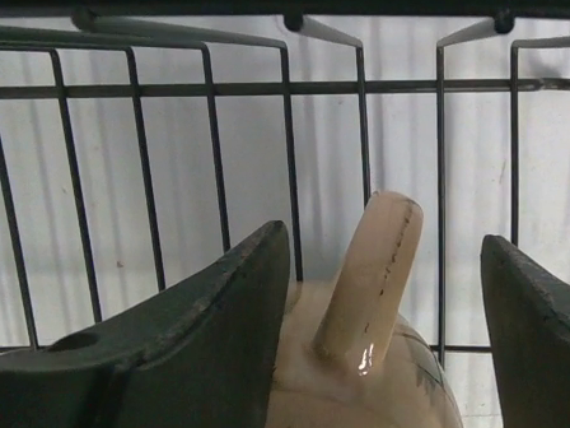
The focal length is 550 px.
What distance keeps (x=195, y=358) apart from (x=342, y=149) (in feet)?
0.466

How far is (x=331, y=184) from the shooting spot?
0.218 meters

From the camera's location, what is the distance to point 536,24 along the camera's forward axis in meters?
0.186

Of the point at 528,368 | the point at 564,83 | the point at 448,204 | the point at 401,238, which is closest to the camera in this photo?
the point at 528,368

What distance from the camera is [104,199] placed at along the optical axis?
9.36 inches

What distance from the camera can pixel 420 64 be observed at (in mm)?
198

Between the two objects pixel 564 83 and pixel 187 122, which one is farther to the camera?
pixel 187 122

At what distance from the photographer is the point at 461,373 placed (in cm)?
23.1

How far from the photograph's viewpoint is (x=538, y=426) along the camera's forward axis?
8.7 centimetres

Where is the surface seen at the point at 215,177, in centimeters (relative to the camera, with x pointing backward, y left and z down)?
(-22.6, 2.6, -1.5)

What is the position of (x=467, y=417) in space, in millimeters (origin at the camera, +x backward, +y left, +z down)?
(-236, -81, 90)

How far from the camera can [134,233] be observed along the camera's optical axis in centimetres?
24.0

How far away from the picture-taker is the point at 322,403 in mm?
132

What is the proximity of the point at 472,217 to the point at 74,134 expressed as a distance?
0.529 ft

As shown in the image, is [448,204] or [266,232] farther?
[448,204]

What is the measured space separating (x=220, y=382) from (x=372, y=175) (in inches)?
5.26

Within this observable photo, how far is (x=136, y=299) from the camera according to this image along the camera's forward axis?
24.8 centimetres

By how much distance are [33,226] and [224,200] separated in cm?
8.1

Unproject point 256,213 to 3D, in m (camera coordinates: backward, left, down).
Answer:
(-0.227, 0.011, 0.000)

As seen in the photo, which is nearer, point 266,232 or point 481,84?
point 266,232

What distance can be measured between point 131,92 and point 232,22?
0.157ft

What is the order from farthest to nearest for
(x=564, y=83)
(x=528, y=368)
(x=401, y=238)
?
1. (x=564, y=83)
2. (x=401, y=238)
3. (x=528, y=368)

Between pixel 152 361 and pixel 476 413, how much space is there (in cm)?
20.5
